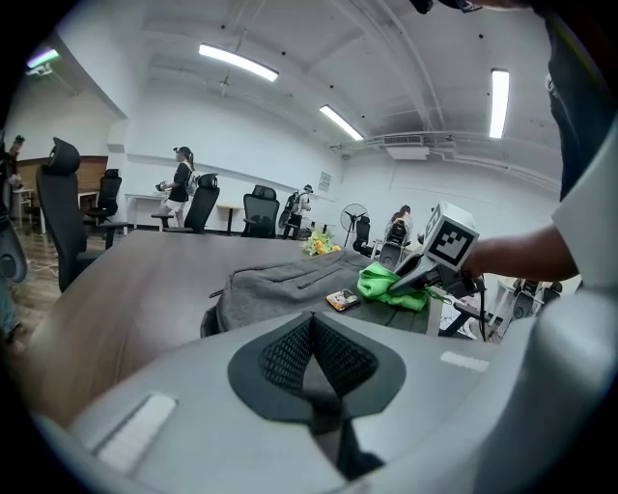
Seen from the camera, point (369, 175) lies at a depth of 3962 mm.
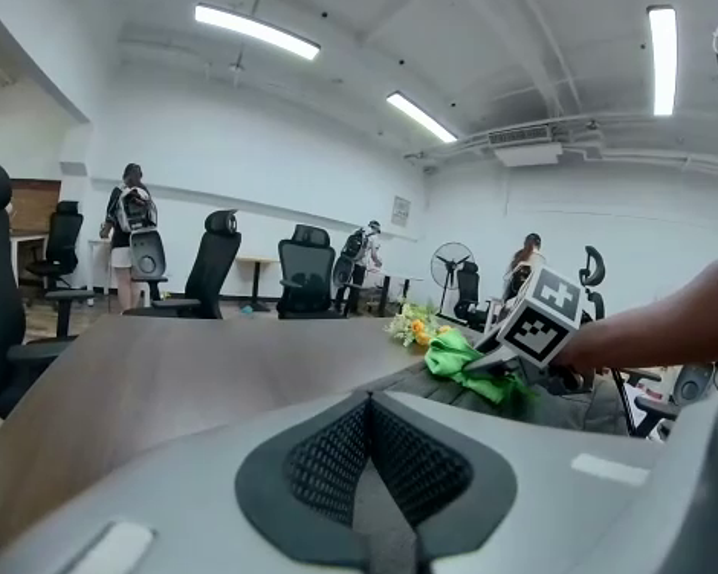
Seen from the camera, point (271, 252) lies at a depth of 3284 mm.
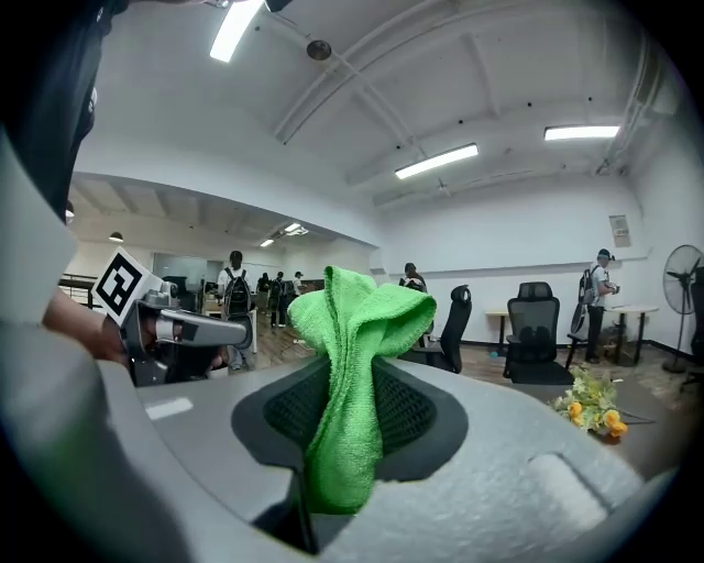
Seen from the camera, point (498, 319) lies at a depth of 2330 mm.
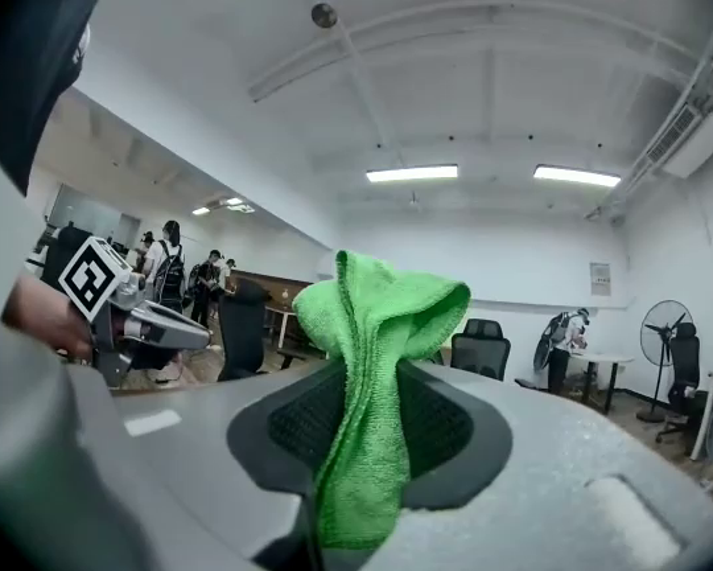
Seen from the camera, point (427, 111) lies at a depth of 1776 mm.
